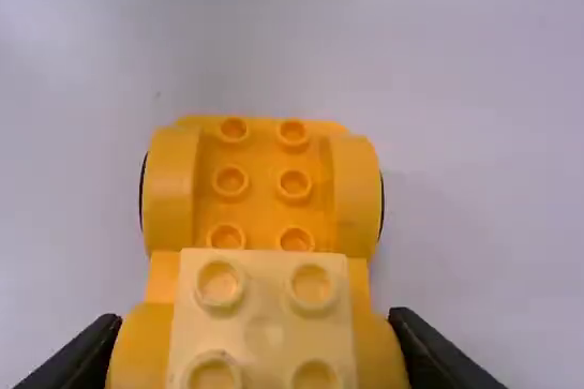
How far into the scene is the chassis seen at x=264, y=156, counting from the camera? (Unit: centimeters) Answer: approx. 10cm
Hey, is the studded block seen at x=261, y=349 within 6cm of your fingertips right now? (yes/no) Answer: yes
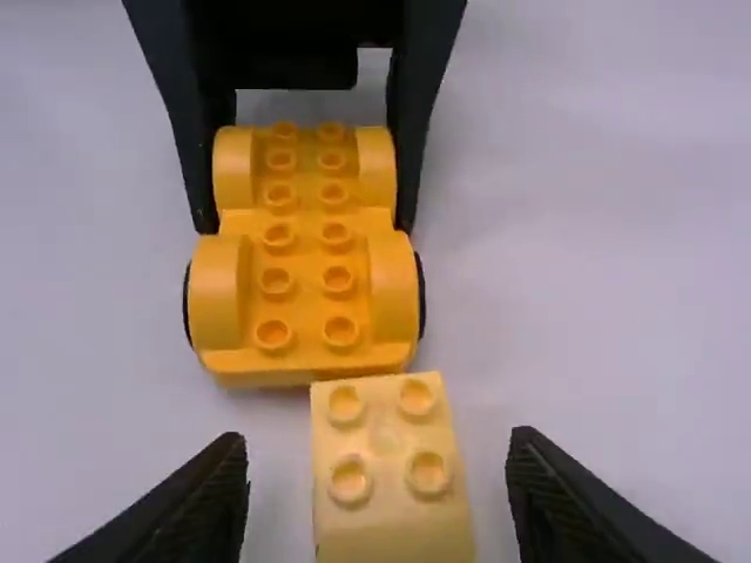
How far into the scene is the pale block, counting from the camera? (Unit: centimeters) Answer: approx. 9cm
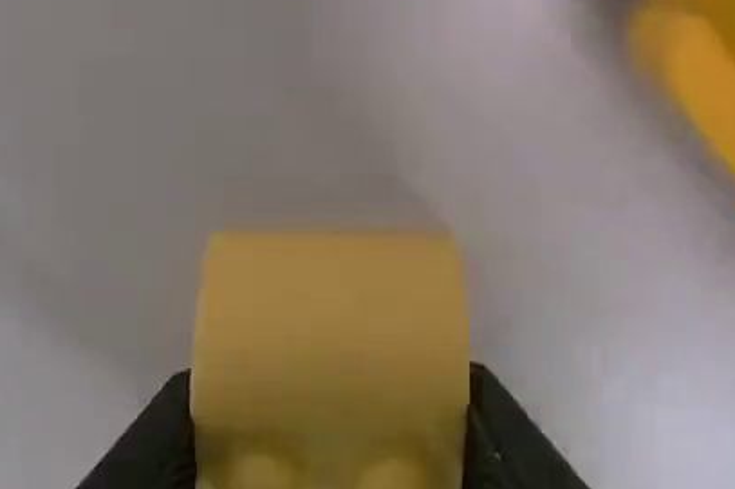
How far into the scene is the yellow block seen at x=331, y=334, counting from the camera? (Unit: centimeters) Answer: approx. 8cm
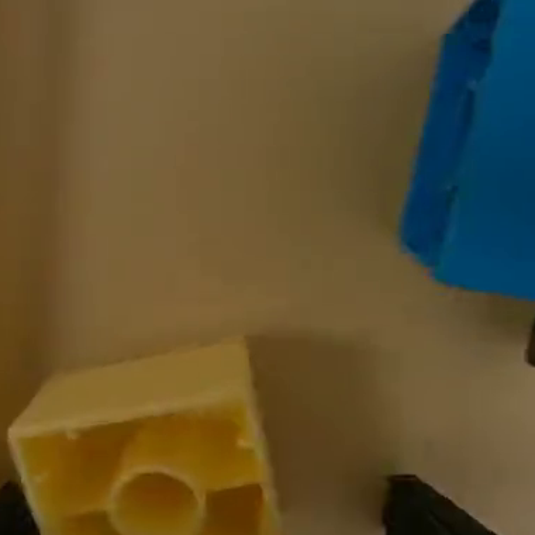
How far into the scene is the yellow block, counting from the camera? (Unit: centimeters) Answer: approx. 8cm
